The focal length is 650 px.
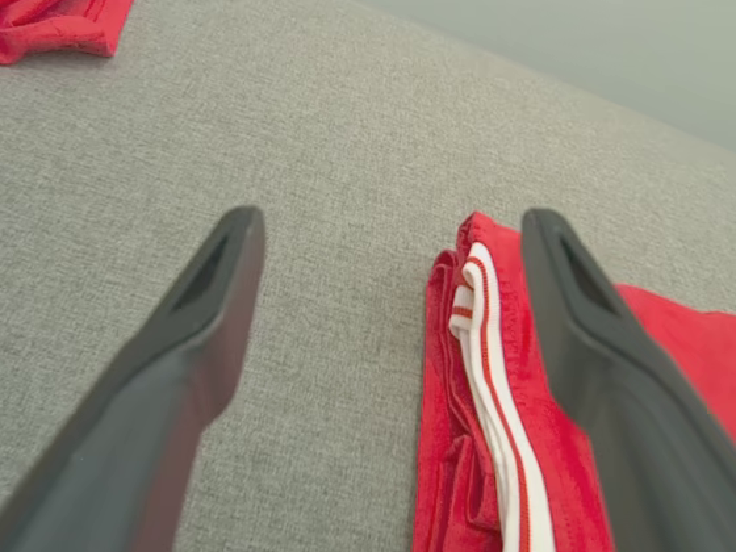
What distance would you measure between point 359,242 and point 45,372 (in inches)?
4.70

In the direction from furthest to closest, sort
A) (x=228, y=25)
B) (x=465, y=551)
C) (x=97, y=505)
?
(x=228, y=25)
(x=465, y=551)
(x=97, y=505)

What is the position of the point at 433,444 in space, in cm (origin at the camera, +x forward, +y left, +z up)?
(21.4, -2.1, -5.4)

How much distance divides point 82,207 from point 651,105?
763mm

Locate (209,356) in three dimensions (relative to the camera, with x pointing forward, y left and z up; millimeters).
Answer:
(82, 20, -10)

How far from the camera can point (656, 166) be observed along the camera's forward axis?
40.5cm

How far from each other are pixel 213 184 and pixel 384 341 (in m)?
0.090

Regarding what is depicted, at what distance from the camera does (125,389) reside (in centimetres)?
7.3

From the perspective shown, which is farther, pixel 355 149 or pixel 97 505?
pixel 355 149

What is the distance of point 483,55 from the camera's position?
17.65 inches

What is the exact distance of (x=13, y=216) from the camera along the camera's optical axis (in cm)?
21.4

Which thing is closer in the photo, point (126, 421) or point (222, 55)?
point (126, 421)

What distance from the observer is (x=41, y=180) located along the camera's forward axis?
0.741ft

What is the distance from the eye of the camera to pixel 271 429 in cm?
20.3

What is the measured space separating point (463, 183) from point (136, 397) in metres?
0.250

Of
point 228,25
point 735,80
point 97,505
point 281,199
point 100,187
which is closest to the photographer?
point 97,505

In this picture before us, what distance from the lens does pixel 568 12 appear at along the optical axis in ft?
2.378

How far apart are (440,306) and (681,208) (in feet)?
0.671

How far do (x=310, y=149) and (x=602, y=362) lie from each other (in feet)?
0.728

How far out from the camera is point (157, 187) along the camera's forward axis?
0.240 metres

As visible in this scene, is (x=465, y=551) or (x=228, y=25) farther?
(x=228, y=25)

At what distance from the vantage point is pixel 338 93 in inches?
12.65

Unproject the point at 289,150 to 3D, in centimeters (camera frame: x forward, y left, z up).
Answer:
(27.8, 3.4, 5.6)
